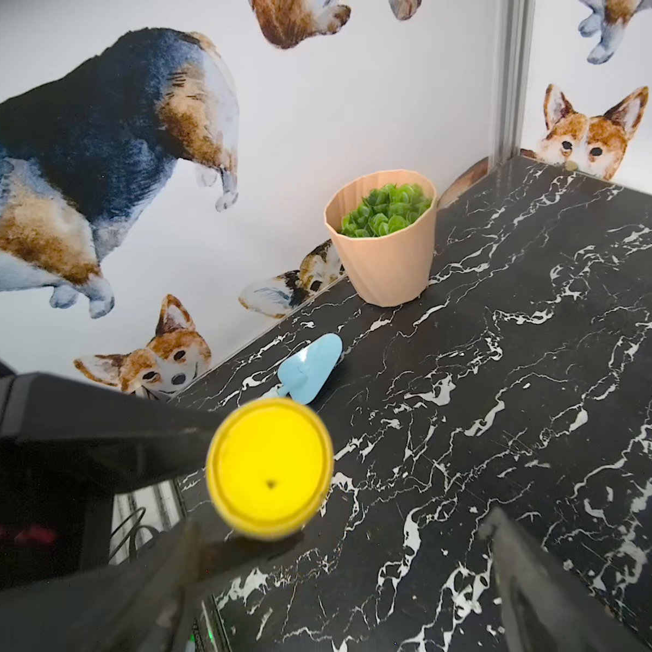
Ignore everything else; how wide is the lid seen at 270,469 in centimeters? Roughly is fine. Leave out the unit. Answer: 3
What's the camera's distance to the lid seen at 270,469 in centimeters? Roughly is fine. Leave out the unit. Answer: 9
Depth to the blue trowel seen at 312,367, please. (in centimeters) Roughly is fine. Leave out the unit. Answer: 44
